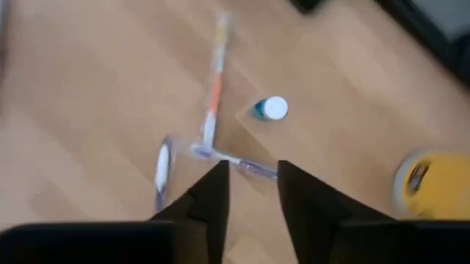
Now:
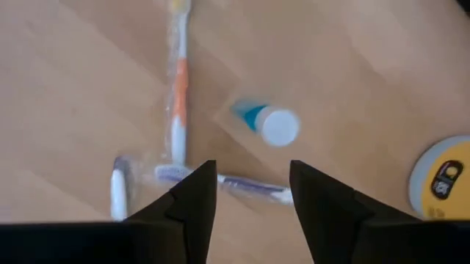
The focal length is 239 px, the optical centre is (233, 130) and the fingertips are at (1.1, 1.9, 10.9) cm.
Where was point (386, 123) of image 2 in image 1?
[369, 133]
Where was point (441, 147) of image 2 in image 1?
[414, 157]
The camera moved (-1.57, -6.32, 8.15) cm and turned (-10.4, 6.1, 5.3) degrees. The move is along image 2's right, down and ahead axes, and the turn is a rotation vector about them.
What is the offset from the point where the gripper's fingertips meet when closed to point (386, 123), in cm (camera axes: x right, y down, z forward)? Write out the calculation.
Match in image 1: (369, 133)
Lens distortion: small
With the camera's turn undone = (369, 133) rotated by (10.4, -6.1, -5.3) degrees = (337, 79)
Shift in x = 337 - 386 = -49 px
Pixels from centre = 337 - 233 = 104 px
Depth = (focal length * move right - pixels from centre * move ahead) / shift = (239 * (-1.57) - 104 * 8.15) / (-49) = (-375.23 - 847.6) / (-49) = -1222.83 / (-49) = 25.0 cm
Right of the camera ~ 16.2 cm
Down from the camera ~ -0.7 cm
Offset = (right, down, depth) - fingertips = (16.2, -0.7, 25.0) - (1.1, 1.9, 10.9) = (15.1, -2.6, 14.1) cm
Between the fingers? no
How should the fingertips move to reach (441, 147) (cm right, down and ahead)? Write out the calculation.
Match in image 1: (414, 157)
Lens distortion: small
With the camera's turn undone = (414, 157) rotated by (10.4, -6.1, -5.3) degrees = (377, 99)
Shift in x = 377 - 441 = -64 px
Pixels from centre = 377 - 233 = 144 px
Depth = (focal length * move right - pixels from centre * move ahead) / shift = (239 * (-1.57) - 144 * 8.15) / (-64) = (-375.23 - 1173.6) / (-64) = -1548.83 / (-64) = 24.2 cm
Right of the camera ~ 21.3 cm
Down from the camera ~ 1.7 cm
Offset = (right, down, depth) - fingertips = (21.3, 1.7, 24.2) - (1.1, 1.9, 10.9) = (20.2, -0.2, 13.3) cm
Between the fingers? no
